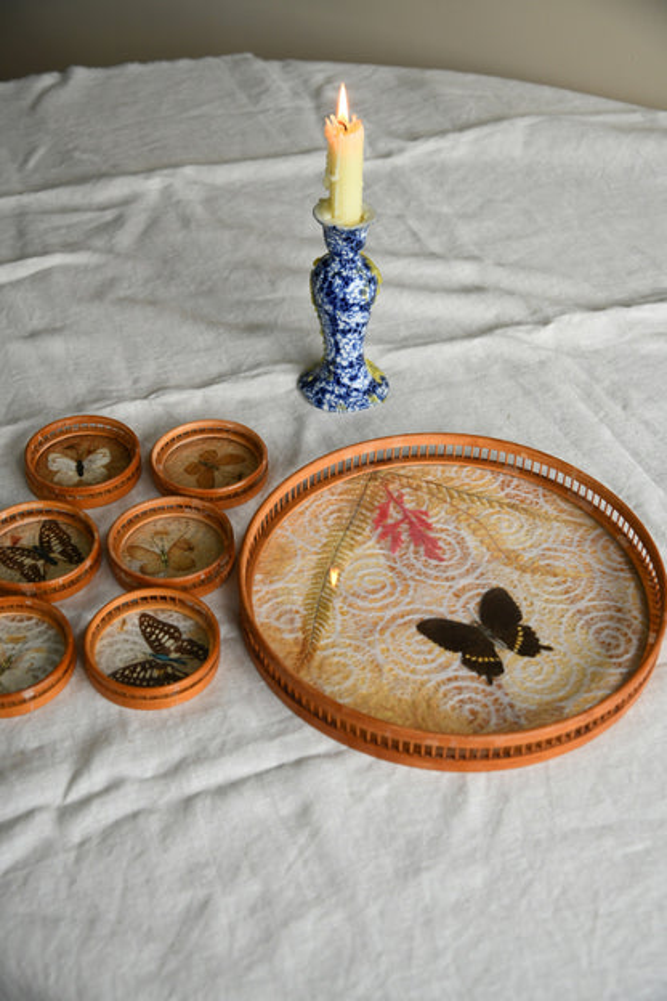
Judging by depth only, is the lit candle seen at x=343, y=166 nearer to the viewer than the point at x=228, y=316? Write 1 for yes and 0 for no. 1
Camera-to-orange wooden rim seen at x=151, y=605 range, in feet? 4.0
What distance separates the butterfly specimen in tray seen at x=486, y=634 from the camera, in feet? 3.9
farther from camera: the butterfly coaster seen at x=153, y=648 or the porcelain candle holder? porcelain candle holder
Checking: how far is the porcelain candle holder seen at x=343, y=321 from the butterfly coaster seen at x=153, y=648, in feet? 1.2
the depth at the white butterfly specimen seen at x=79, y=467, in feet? 4.5
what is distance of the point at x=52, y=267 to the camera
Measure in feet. 5.4
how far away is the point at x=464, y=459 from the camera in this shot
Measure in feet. 4.4
